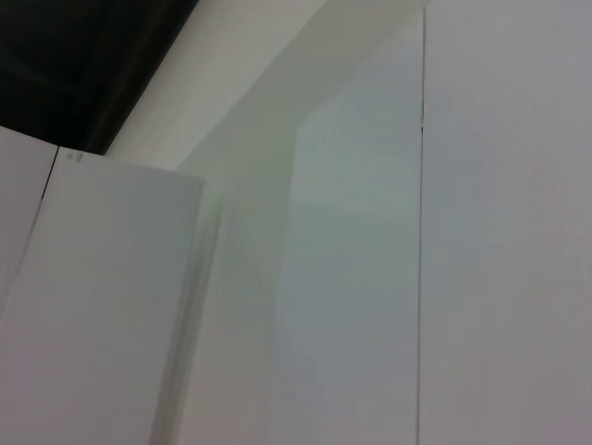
camera range to the point at <155, 183>: 142 centimeters
the point at <183, 374> z distance from camera: 129 centimeters
measured distance the point at <12, 196> to the point at <573, 272>: 119 centimeters
